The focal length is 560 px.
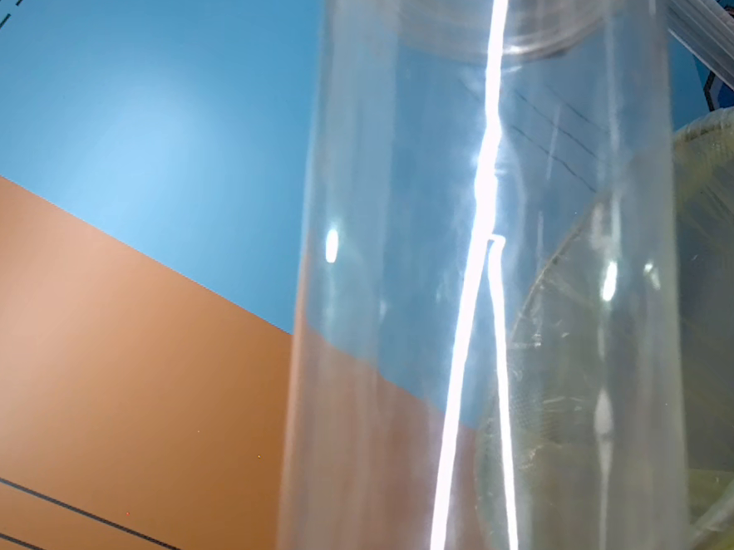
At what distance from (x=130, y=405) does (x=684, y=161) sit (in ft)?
1.57

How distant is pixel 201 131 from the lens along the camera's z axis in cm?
57.9

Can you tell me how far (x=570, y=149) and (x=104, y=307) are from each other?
523 millimetres

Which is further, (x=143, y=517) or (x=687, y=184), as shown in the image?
(x=143, y=517)

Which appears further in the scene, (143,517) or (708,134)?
(143,517)

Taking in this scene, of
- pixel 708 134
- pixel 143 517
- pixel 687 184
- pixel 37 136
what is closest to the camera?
pixel 708 134

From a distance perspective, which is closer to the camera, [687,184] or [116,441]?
[687,184]

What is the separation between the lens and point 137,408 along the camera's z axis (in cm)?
52.9

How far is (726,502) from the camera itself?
16.6 cm

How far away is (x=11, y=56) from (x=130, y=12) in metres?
0.10

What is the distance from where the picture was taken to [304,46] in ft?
2.01

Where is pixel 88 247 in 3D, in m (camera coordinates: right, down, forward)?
(-0.232, -0.019, 0.543)

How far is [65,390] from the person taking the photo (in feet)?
1.71

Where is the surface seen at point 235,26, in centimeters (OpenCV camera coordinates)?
(-11.9, -22.5, 60.0)

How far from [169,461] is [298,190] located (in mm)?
263

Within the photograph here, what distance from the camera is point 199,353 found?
54.6 cm

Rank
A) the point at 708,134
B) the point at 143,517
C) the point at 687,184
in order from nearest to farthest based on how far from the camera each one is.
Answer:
the point at 708,134 < the point at 687,184 < the point at 143,517

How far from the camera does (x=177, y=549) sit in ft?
1.70

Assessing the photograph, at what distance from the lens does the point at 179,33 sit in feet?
1.93

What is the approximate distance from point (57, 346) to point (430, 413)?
0.53 m

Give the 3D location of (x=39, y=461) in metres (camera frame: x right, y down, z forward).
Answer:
(-0.260, 0.146, 0.510)

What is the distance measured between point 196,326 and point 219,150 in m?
0.16

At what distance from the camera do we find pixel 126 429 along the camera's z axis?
0.52 m
